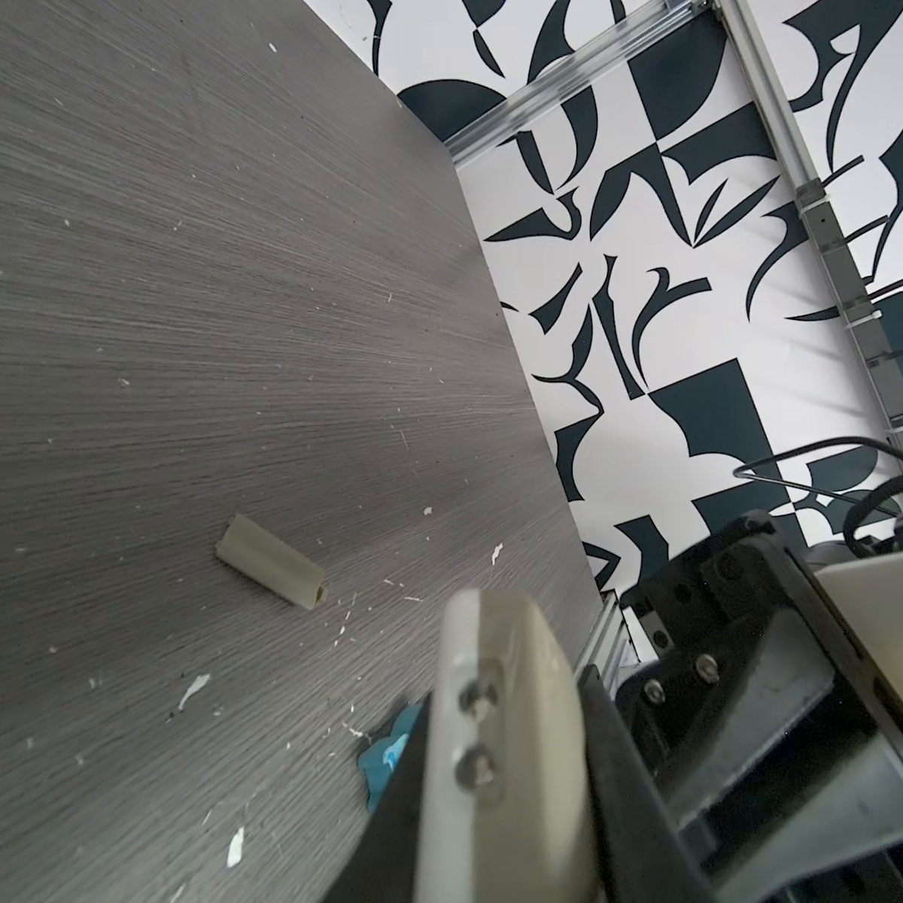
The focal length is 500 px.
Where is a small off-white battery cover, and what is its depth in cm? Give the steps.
Location: (250, 547)
Endpoints: (225, 533), (323, 594)
Size in pixels = √((323 − 225)² + (594 − 533)²) = 115 px
Actual size ≈ 5.7 cm
Depth = focal length × actual size / size in pixels = 500 × 5.7 / 115 = 24.8 cm
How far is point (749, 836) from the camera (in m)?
0.107
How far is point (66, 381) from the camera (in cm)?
20.1
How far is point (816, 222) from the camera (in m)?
0.666
